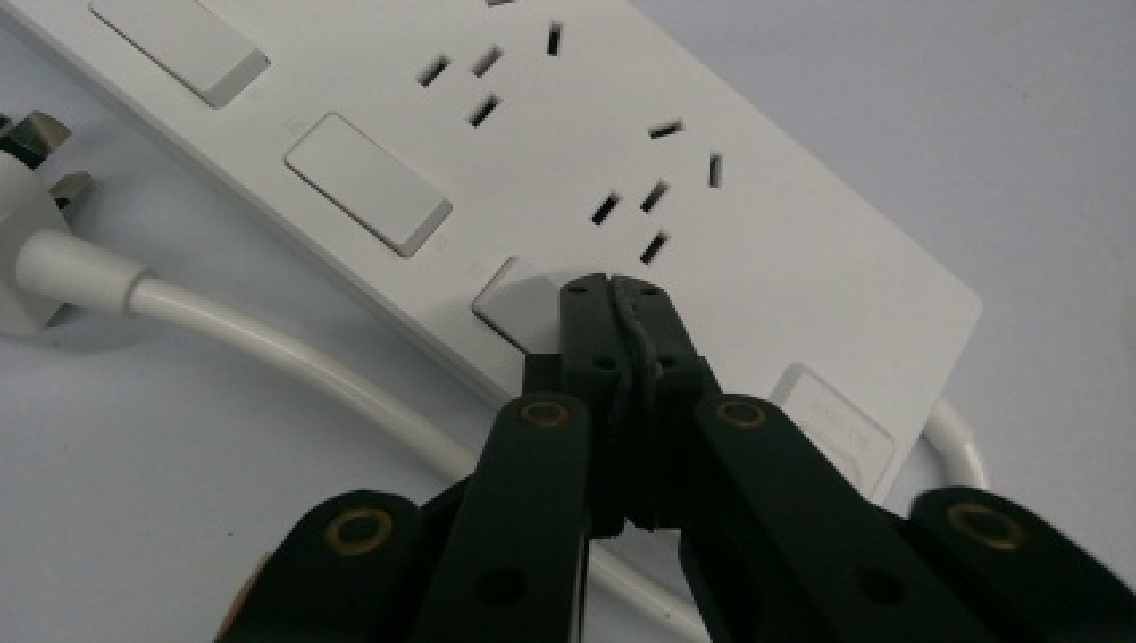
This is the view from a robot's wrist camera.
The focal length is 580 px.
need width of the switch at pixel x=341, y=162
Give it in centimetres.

1.3 centimetres.

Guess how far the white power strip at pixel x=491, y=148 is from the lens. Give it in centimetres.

11.6 centimetres.

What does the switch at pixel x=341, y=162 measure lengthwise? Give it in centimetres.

2.9 centimetres.

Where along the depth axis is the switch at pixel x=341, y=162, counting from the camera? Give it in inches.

4.3 inches.

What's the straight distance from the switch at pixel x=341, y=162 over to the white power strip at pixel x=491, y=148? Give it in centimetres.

2.8 centimetres.

